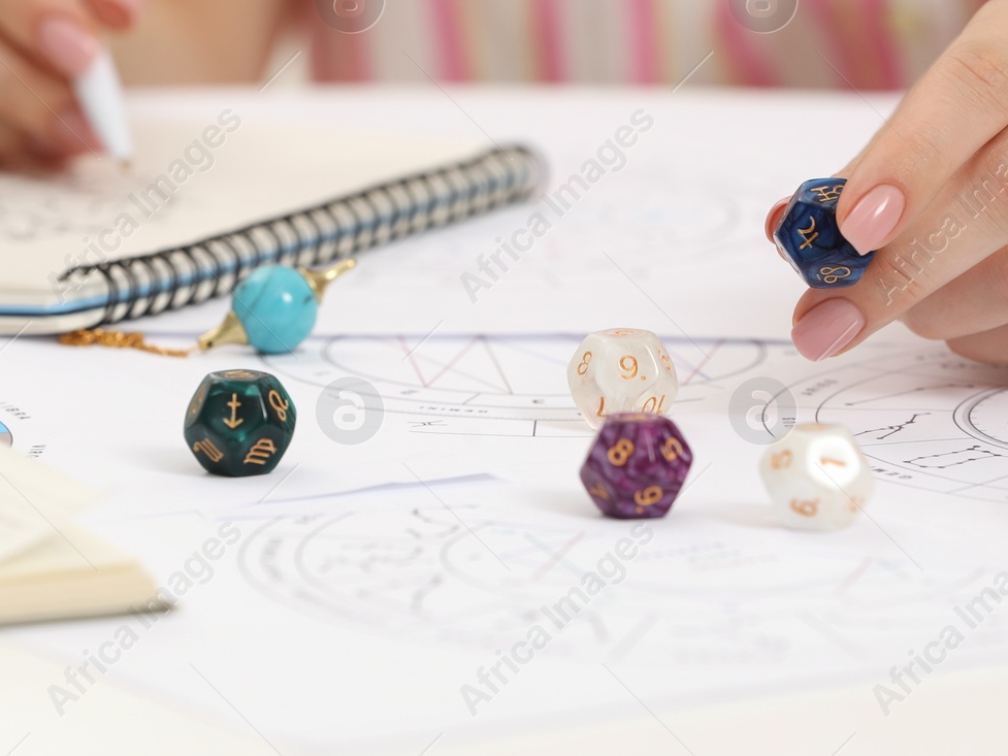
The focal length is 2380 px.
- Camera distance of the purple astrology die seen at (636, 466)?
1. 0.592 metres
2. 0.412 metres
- 2.
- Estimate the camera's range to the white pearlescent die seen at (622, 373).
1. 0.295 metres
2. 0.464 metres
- 2.
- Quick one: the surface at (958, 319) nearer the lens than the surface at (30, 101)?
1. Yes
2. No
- 1.
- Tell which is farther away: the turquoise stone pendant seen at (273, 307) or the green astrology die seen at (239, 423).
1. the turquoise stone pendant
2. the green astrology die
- 1.
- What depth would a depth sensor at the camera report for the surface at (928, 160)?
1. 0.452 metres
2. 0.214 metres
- 1.
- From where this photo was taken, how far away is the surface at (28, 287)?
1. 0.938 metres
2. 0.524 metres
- 2.
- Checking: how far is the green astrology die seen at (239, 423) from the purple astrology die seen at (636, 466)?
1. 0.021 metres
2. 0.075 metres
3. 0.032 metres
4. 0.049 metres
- 2.
